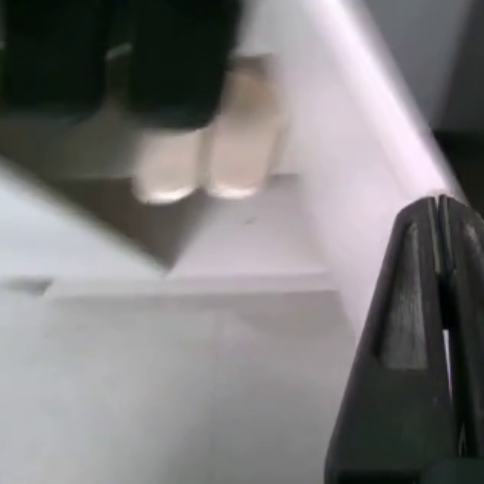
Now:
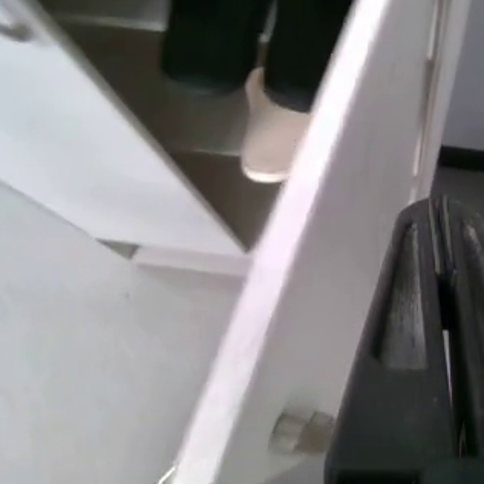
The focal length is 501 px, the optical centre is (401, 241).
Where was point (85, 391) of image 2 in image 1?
[14, 443]
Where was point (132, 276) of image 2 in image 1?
[47, 312]
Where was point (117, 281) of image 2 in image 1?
[33, 319]
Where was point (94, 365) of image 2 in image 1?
[20, 414]
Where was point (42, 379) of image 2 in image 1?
out of view
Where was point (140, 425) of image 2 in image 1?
[83, 468]
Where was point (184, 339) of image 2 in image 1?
[118, 370]
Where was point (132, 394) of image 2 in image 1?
[69, 437]
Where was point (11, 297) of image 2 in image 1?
out of view
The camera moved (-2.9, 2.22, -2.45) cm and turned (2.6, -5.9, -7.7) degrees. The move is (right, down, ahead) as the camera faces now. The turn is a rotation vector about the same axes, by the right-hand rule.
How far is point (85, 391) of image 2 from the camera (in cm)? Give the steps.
In image 1: (14, 443)
Lens distortion: too large to triangulate
Depth ≈ 94.6 cm
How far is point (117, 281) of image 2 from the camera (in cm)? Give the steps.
In image 1: (33, 319)
Lens distortion: too large to triangulate
Depth ≈ 101.7 cm
